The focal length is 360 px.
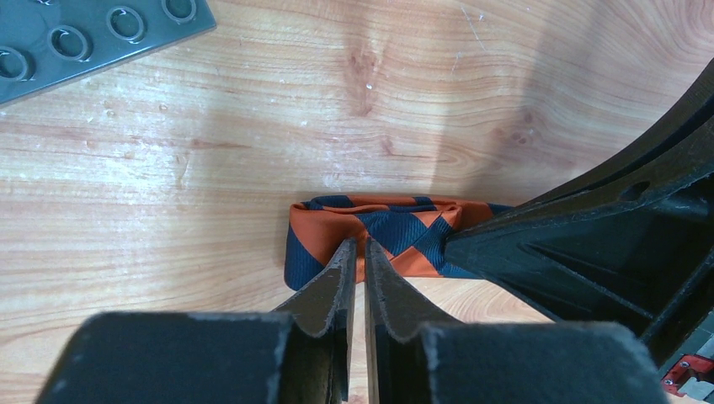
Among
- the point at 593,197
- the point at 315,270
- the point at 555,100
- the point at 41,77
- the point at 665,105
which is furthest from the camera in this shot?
the point at 665,105

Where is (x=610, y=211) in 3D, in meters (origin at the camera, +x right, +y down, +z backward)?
(0.080, 0.002, -0.116)

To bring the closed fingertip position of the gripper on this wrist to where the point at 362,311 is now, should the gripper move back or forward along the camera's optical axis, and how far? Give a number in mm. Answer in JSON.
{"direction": "forward", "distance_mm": 34}

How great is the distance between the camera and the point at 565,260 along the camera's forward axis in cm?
13.9

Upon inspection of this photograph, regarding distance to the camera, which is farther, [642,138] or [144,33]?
[642,138]

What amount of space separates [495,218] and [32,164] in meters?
0.171

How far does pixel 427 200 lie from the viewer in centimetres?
17.0

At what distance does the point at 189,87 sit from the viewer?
0.415 feet

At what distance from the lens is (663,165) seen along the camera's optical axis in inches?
4.32

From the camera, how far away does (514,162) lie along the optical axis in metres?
0.189

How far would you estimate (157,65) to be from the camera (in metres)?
0.121

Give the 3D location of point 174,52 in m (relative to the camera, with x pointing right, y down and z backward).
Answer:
(-0.064, -0.052, -0.122)

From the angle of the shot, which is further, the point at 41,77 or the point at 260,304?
the point at 260,304

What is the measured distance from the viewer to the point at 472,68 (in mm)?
164

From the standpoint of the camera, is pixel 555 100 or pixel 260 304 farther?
pixel 555 100

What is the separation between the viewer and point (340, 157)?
154 millimetres

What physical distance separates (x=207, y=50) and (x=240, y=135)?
31 millimetres

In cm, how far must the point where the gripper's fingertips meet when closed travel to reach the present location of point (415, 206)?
3.5

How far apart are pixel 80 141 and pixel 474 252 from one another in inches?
6.06

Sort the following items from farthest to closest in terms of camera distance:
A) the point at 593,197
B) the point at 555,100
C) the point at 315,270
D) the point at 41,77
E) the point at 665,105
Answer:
the point at 665,105, the point at 555,100, the point at 315,270, the point at 593,197, the point at 41,77

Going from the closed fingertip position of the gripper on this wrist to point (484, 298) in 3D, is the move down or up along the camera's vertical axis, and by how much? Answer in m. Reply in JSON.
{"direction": "down", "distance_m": 0.037}

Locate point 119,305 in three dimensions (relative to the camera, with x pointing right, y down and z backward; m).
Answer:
(-0.095, 0.039, -0.141)

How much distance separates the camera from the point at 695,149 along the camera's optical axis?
0.102 metres

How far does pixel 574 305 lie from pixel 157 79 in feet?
0.584

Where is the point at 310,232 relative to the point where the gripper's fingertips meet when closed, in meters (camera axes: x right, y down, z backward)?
(-0.019, -0.007, 0.006)

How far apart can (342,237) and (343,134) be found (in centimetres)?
4.3

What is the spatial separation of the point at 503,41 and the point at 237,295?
164 millimetres
